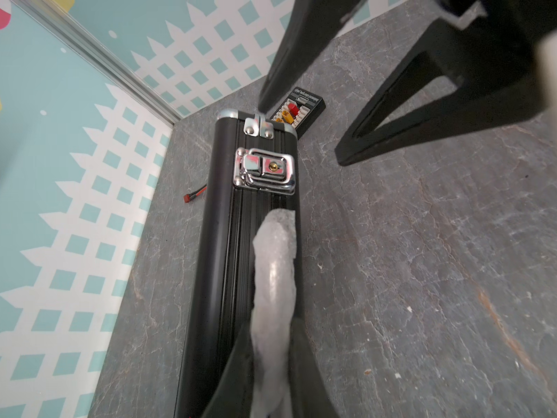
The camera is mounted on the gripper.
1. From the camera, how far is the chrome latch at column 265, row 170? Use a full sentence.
Along the camera's viewing axis, the chrome latch at column 265, row 170 is 13.6 cm out.
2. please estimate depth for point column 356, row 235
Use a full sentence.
From the viewpoint of this photo, point column 356, row 235 is 27.2 cm away.
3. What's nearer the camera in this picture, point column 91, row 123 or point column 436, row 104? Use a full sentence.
From the camera's viewpoint, the closer of point column 91, row 123 and point column 436, row 104 is point column 436, row 104.
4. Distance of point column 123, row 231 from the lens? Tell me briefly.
Point column 123, row 231 sits 50.2 cm from the camera.
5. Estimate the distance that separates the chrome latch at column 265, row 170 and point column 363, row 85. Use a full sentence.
A string stretched from the chrome latch at column 265, row 170 to point column 363, row 85 would measure 29.2 cm.
